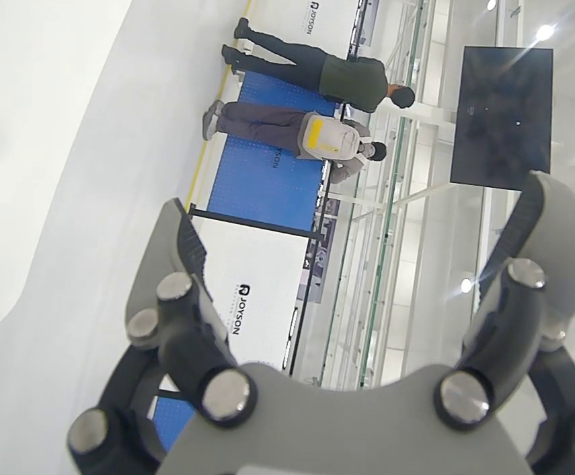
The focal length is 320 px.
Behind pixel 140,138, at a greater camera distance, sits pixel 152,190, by 0.37 m.
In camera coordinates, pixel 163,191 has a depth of 2.45 m.
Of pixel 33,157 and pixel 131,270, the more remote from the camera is pixel 131,270.
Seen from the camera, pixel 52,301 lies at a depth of 1.62 m.
